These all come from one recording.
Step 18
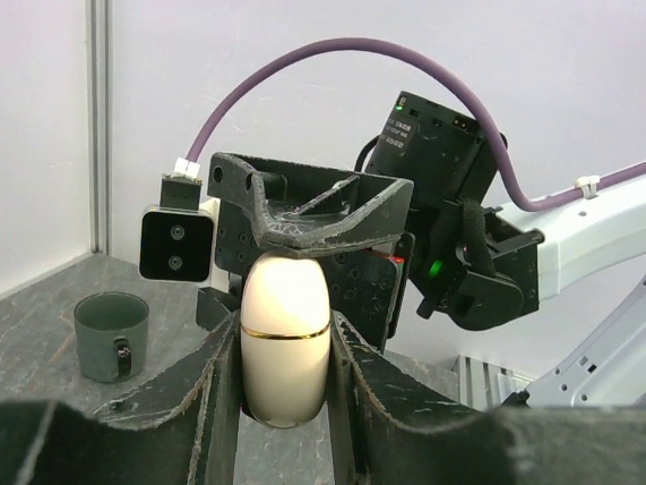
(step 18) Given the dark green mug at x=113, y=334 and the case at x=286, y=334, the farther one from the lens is the dark green mug.
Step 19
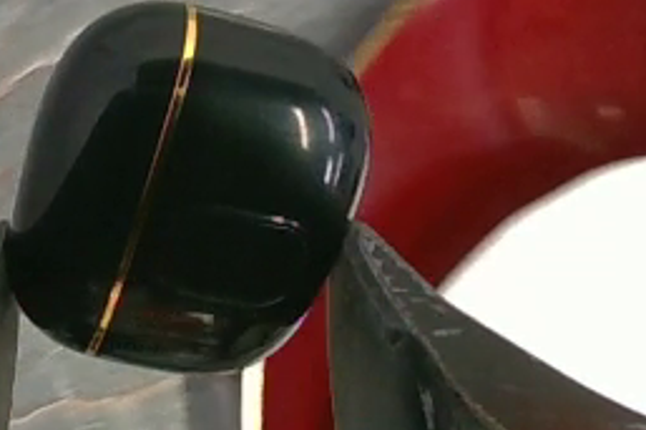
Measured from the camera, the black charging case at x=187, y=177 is 12.4 cm away.
